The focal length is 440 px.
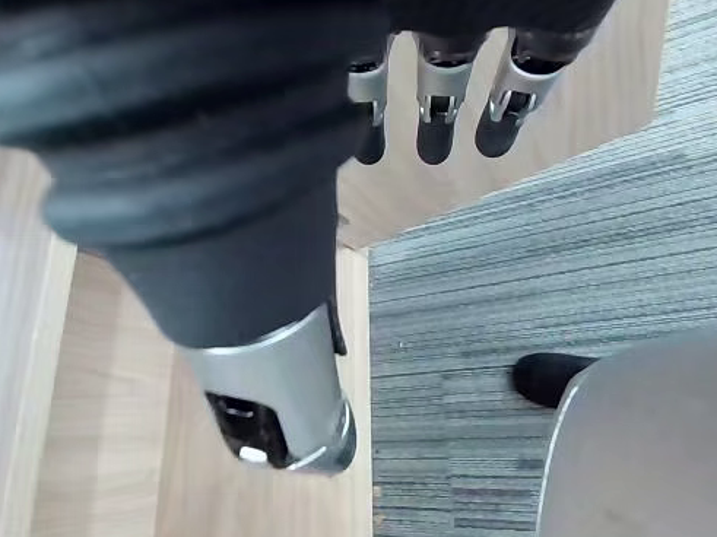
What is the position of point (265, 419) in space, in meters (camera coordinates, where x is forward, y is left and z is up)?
(0.075, 0.016, -0.026)

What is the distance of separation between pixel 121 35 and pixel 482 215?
25.99 inches

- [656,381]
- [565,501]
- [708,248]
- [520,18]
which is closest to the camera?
[520,18]

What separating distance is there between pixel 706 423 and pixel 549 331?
0.508m

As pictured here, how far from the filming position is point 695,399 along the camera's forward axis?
102 millimetres

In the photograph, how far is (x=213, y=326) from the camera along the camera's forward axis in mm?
61

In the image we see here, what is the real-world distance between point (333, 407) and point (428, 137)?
5.90 inches

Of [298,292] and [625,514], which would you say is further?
[625,514]

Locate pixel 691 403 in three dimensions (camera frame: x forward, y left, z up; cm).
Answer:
(10.2, -7.9, -3.2)

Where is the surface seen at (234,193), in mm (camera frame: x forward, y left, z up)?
(53, 15, 9)

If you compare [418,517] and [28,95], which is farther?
[418,517]

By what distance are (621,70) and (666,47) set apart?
255 millimetres

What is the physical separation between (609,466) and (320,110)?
0.364 ft

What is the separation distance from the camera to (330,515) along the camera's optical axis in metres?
0.576

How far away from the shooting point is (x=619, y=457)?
0.102 meters

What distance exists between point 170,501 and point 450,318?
51.1 cm

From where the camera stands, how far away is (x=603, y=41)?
0.401 metres

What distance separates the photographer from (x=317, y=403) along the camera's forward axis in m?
0.078

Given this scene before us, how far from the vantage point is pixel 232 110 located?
0.163 feet

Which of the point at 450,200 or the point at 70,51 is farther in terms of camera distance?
the point at 450,200

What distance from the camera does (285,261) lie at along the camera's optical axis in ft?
0.200

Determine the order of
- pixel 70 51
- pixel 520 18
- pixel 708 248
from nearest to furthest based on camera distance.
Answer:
pixel 70 51
pixel 520 18
pixel 708 248

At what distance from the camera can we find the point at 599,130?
0.516m
